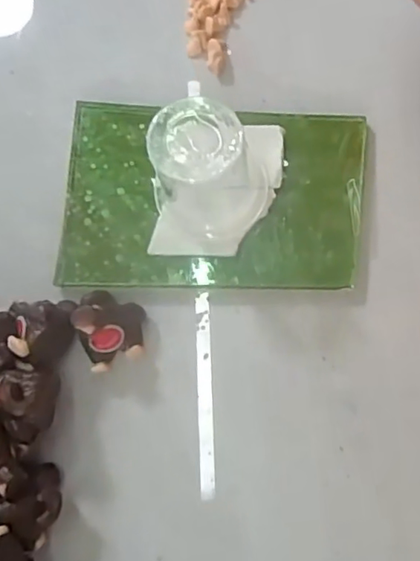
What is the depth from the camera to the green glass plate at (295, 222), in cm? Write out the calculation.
Edges: (65, 192), (363, 207)
Actual size across the view ≈ 10.5 cm
Apparent size = √((363 − 65)² + (207 − 192)²) = 298 px
Focal length ≈ 550 px
Depth = focal length × actual size ÷ apparent size = 550 × 10.5 ÷ 298 = 19.4 cm
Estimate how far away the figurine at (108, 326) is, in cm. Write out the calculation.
Edges: (103, 290), (103, 372)
Actual size across the view ≈ 2.6 cm
Apparent size = 372 − 290 = 82 px
Depth = focal length × actual size ÷ apparent size = 550 × 2.6 ÷ 82 = 17.4 cm
